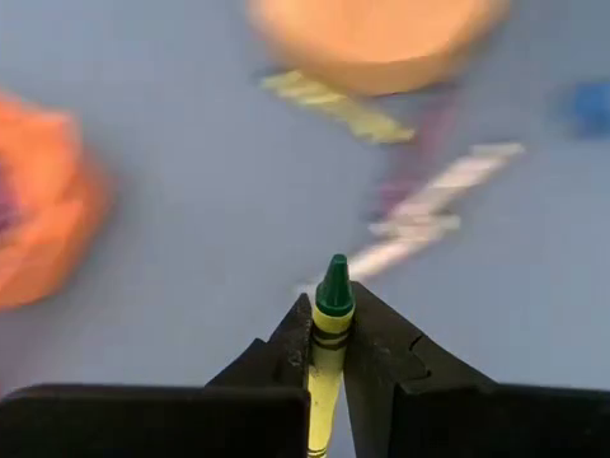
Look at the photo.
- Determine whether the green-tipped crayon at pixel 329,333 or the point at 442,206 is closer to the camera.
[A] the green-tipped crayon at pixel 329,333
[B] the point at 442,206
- [A] the green-tipped crayon at pixel 329,333
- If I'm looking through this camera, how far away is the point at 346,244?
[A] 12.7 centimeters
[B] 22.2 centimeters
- [B] 22.2 centimeters
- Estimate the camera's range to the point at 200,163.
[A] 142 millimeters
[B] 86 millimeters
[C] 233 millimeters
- [C] 233 millimeters
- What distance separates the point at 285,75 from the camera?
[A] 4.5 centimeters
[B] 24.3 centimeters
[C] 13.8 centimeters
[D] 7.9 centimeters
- [B] 24.3 centimeters
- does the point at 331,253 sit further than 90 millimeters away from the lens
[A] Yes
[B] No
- [A] Yes
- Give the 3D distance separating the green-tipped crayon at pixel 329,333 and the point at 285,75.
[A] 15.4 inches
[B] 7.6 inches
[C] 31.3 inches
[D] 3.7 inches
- [B] 7.6 inches
